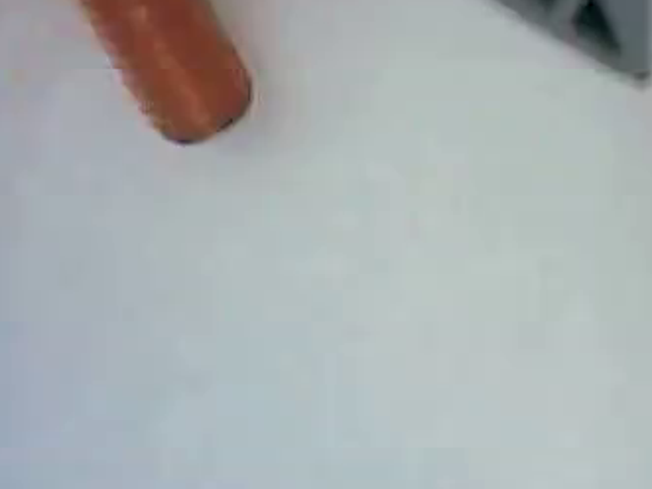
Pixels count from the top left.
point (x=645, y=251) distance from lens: 0.19 m
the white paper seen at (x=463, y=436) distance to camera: 0.18 m
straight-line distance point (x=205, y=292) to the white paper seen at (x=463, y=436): 0.07 m
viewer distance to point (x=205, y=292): 0.22 m
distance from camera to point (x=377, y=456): 0.19 m
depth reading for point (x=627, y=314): 0.19 m
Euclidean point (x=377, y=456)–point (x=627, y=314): 0.06 m
